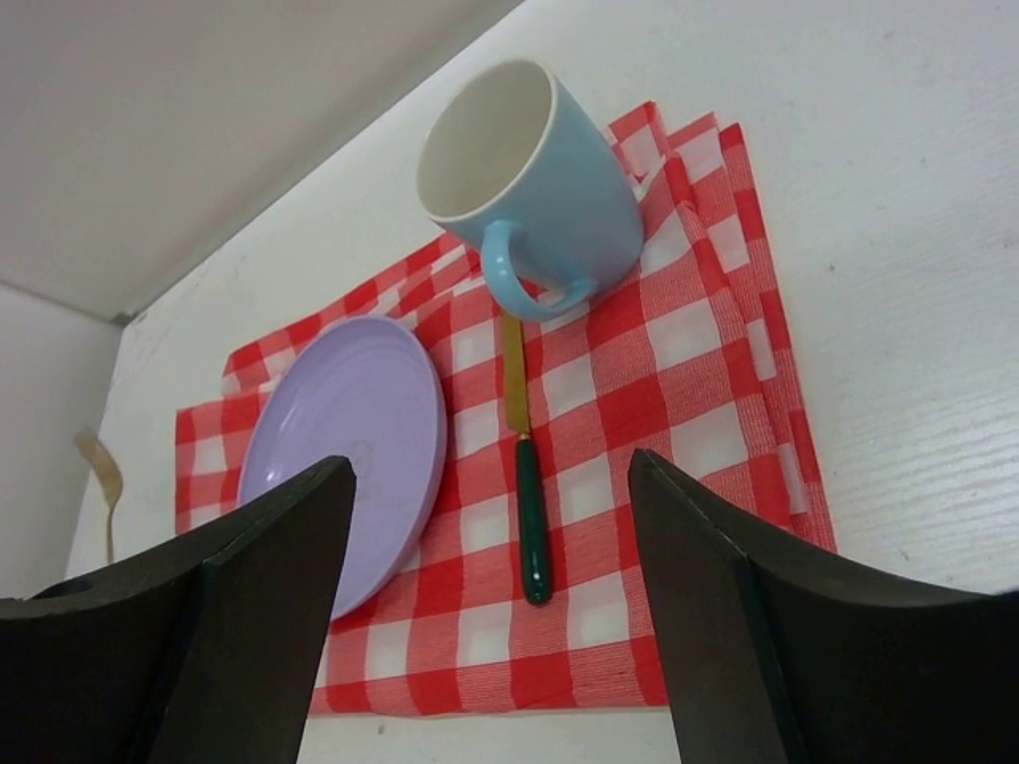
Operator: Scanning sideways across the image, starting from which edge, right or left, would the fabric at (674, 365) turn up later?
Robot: Left
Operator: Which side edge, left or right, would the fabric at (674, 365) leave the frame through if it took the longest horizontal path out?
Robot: Left
